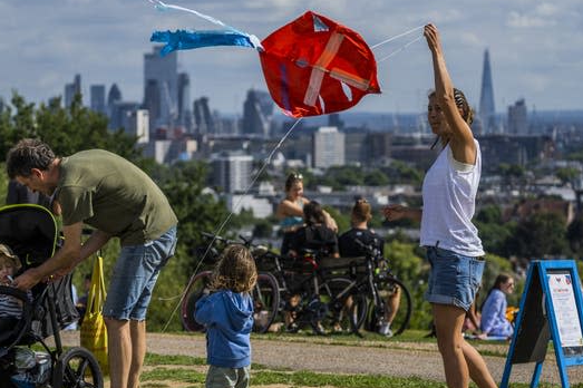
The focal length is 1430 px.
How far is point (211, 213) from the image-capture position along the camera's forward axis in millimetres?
56800

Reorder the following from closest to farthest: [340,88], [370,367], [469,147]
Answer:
[469,147] < [340,88] < [370,367]

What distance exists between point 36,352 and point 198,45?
218 cm

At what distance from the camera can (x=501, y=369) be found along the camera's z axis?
1149cm

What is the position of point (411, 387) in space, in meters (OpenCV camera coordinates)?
(0.84, 1.34, 9.96)

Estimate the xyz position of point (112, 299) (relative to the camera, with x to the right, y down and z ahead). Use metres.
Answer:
(-1.01, 0.59, 8.06)

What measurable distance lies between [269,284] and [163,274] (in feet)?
80.8

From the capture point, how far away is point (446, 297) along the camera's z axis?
7.50 meters

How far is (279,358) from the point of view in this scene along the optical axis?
40.0 feet

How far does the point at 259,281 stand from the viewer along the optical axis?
50.6 feet

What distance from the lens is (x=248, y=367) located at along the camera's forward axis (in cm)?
805

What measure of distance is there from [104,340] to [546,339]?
10.0 feet

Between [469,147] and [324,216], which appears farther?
[324,216]

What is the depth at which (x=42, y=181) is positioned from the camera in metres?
7.80

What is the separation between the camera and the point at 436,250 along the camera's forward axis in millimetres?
7573

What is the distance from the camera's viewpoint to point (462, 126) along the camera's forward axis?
740 cm

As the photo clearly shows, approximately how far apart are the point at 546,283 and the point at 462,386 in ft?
7.62

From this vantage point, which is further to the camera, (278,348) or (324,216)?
(324,216)

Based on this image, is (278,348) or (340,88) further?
(278,348)

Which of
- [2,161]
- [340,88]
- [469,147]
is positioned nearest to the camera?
[469,147]

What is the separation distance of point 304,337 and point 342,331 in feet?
3.06

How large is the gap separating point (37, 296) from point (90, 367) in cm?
63

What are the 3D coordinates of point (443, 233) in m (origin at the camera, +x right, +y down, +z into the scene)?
(0.80, 0.21, 7.57)
